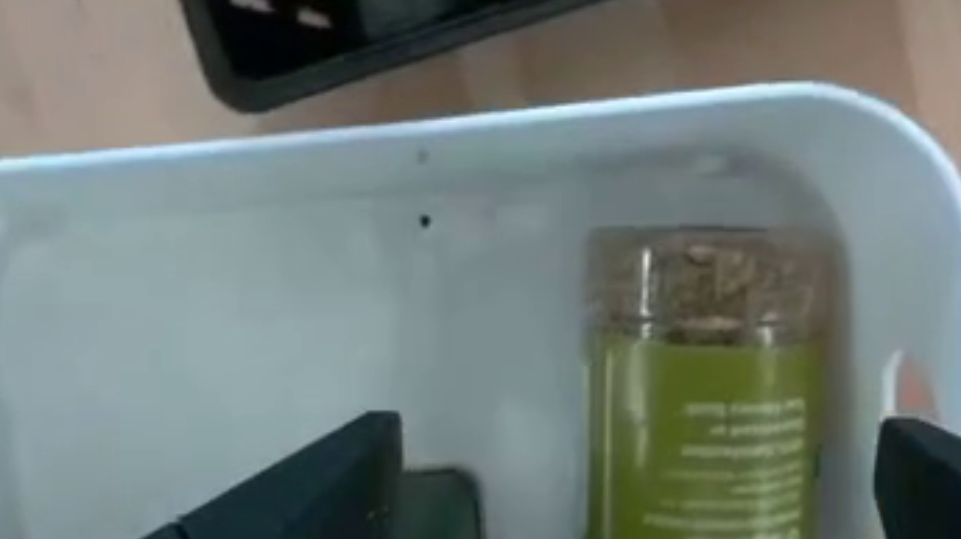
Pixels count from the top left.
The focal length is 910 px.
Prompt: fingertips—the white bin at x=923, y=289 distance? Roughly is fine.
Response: Approx. 0.06 metres.

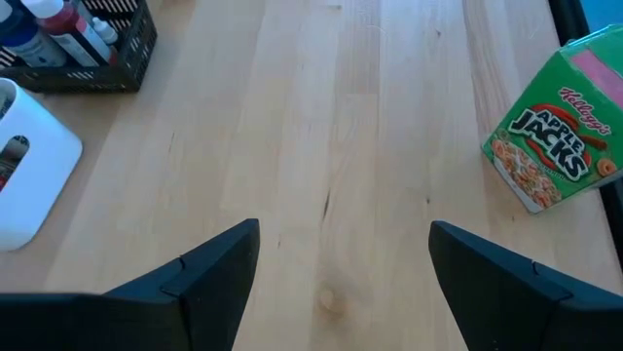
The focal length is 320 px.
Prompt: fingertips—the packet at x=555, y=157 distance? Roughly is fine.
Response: Approx. 0.19 metres.

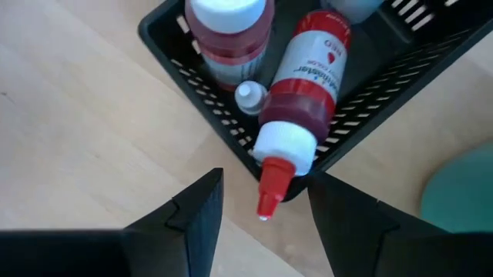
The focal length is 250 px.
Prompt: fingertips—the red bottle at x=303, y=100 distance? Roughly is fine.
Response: Approx. 0.04 metres.

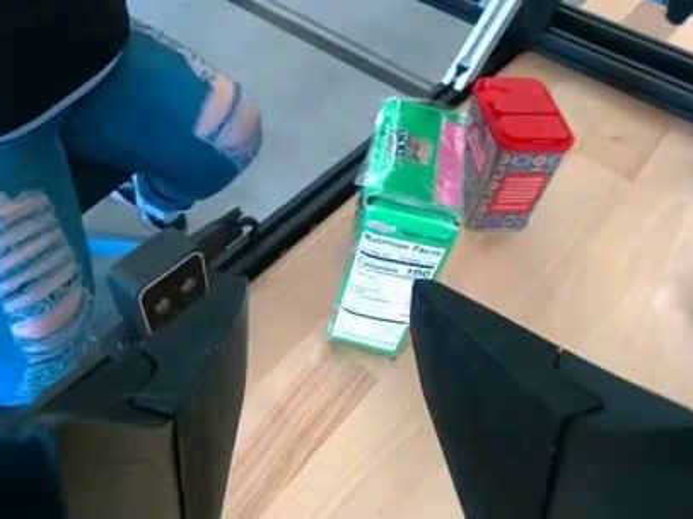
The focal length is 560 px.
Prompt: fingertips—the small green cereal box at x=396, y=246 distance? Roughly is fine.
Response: Approx. 0.13 metres.

